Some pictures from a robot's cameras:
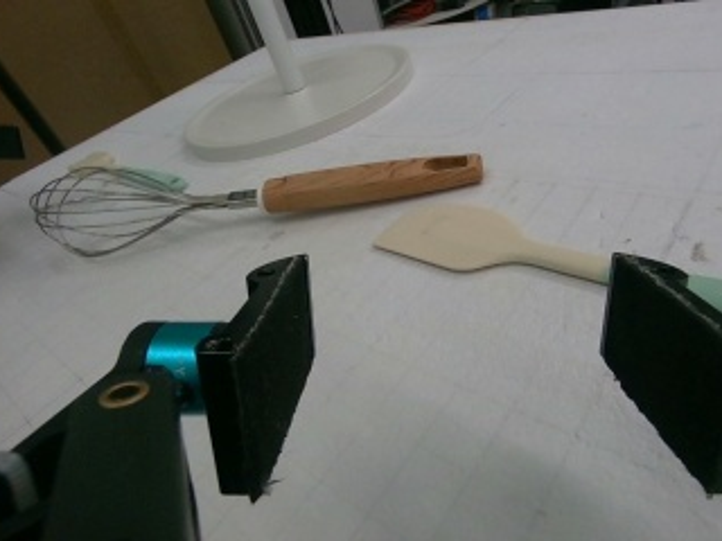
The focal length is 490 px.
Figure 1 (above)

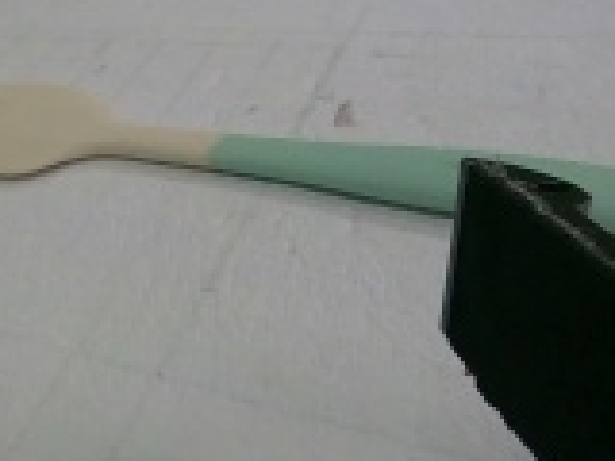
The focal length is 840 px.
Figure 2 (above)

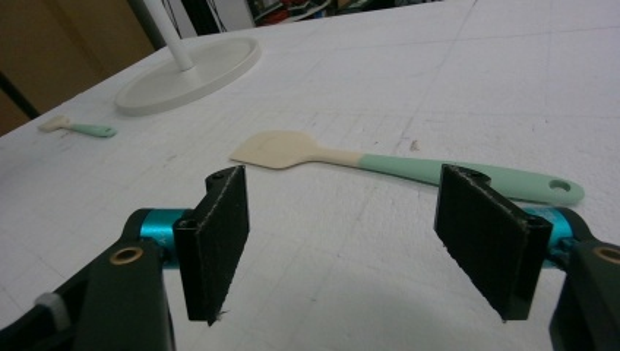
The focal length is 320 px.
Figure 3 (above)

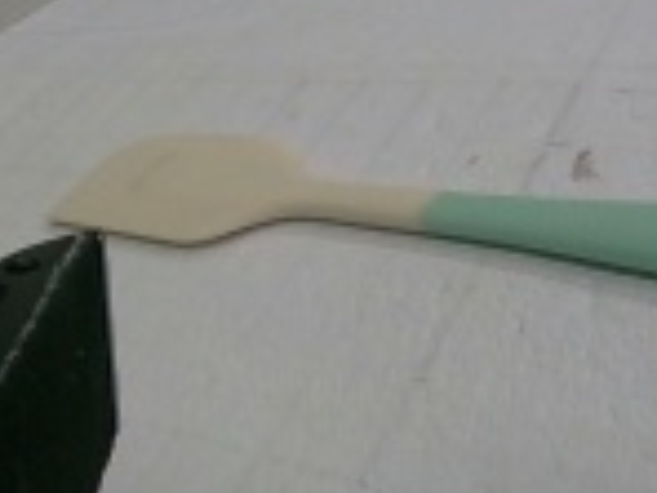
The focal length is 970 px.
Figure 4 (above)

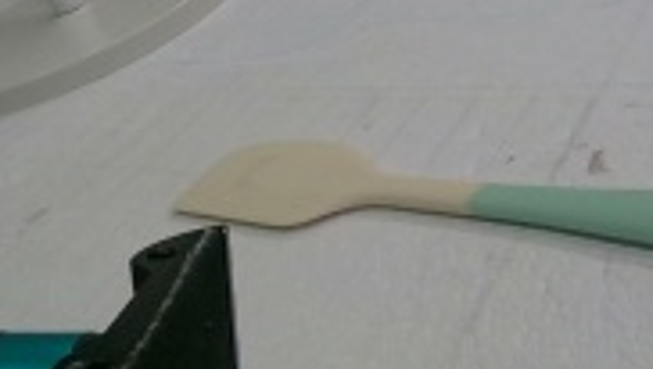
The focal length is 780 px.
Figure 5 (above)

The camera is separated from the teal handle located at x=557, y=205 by 0.188 m.
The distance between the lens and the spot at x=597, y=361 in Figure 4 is 0.164 m.
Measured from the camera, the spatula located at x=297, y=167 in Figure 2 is 0.199 m away.
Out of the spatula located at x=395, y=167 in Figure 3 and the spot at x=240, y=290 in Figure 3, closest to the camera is the spot at x=240, y=290 in Figure 3.
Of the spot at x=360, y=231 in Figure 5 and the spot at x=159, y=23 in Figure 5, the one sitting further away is the spot at x=159, y=23 in Figure 5.
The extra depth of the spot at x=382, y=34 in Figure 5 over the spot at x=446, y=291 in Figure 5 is 0.138 m.
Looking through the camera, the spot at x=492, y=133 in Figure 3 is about 0.185 m away.
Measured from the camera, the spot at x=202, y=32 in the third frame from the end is 1.429 m away.
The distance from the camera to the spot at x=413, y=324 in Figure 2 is 0.167 m.
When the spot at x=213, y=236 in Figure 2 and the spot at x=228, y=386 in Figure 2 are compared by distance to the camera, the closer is the spot at x=228, y=386 in Figure 2.
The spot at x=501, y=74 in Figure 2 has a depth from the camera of 0.222 m.
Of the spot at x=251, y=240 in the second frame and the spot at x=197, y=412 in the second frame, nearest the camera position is the spot at x=197, y=412 in the second frame.
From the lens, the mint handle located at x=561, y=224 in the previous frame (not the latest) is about 0.186 m away.
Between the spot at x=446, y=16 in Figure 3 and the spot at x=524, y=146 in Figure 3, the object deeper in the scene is the spot at x=446, y=16 in Figure 3.
